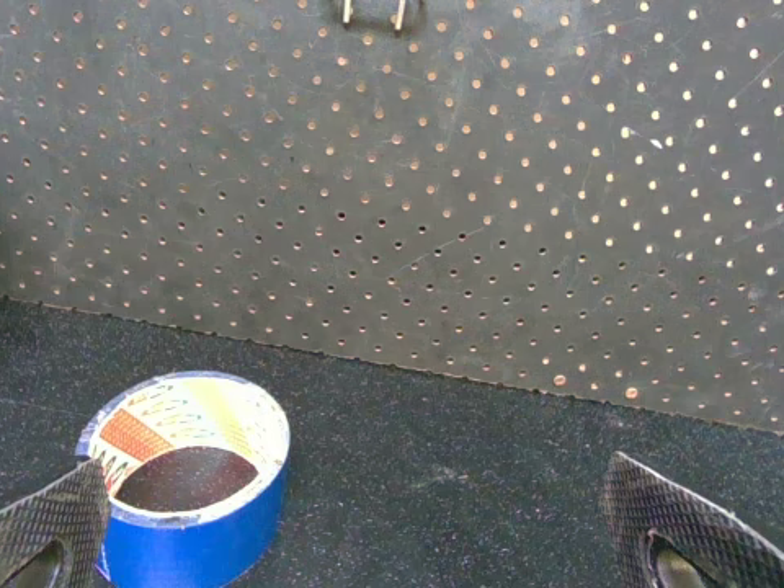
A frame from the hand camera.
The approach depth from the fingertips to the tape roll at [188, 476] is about 0.13 m.
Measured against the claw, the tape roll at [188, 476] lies left.
